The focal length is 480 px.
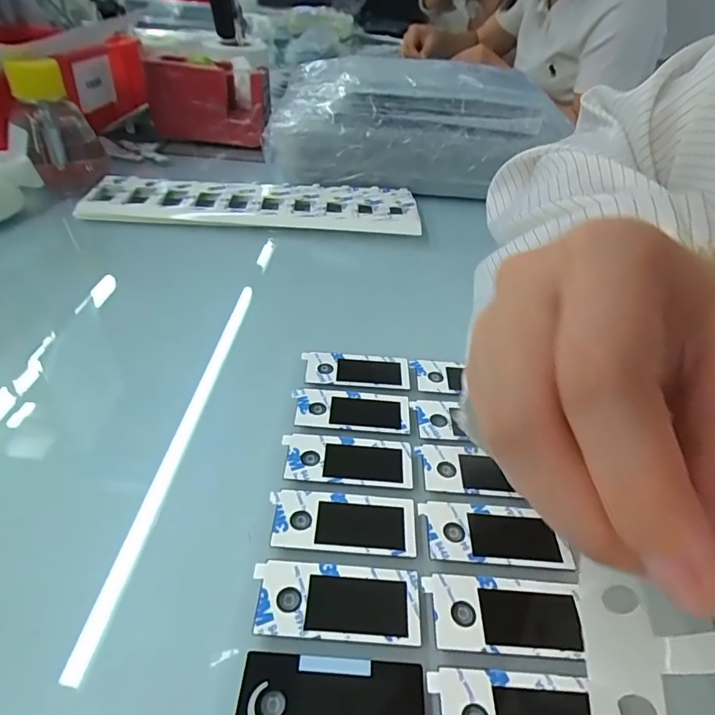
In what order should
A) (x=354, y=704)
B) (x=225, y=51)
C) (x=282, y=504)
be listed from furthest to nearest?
(x=225, y=51)
(x=282, y=504)
(x=354, y=704)

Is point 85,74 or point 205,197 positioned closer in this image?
point 205,197

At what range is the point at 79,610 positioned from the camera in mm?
1073

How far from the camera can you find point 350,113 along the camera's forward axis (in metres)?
0.446

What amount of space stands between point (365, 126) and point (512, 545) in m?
0.384

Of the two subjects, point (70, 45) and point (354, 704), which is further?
point (70, 45)

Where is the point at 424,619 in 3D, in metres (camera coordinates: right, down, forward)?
(0.025, 0.096, 0.177)

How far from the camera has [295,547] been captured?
195 millimetres

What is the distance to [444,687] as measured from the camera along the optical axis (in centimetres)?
16.1

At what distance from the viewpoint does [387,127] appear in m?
0.446

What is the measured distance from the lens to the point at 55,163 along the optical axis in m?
0.452

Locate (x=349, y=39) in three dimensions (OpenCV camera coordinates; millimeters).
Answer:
(-22, -876, 1330)

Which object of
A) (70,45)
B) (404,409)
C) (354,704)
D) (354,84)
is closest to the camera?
(354,704)

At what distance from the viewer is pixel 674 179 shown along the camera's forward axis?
0.261m

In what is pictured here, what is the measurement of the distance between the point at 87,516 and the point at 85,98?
94.3 centimetres

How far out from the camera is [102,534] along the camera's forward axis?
1.130m

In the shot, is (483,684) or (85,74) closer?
(483,684)

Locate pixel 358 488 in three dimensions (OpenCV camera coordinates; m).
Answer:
(0.000, 0.059, 0.219)

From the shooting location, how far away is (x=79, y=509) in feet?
3.725

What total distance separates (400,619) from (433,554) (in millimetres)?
30

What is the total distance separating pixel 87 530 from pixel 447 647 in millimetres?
1207

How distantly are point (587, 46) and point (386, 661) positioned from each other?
1014mm

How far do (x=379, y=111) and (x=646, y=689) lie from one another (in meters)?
0.447
